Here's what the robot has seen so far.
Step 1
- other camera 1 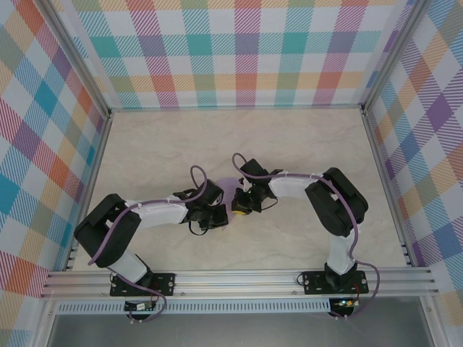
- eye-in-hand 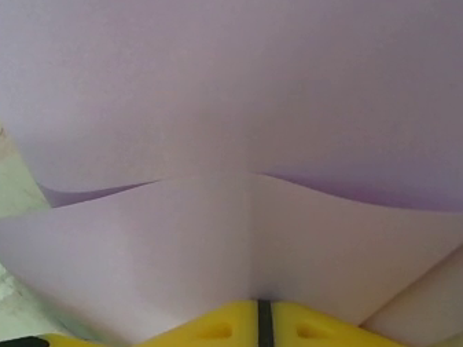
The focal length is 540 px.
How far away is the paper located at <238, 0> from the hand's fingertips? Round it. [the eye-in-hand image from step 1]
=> 6 cm
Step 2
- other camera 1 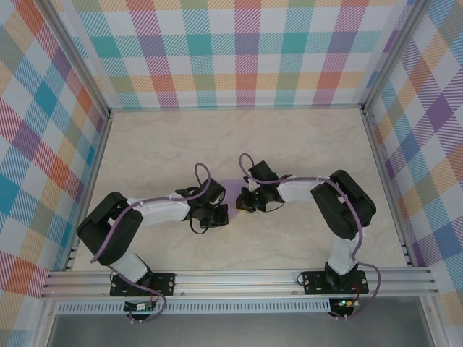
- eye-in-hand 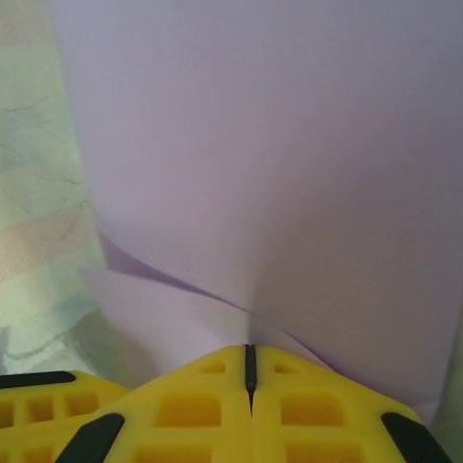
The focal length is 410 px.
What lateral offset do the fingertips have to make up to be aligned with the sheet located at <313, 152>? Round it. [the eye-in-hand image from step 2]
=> Right 1 cm
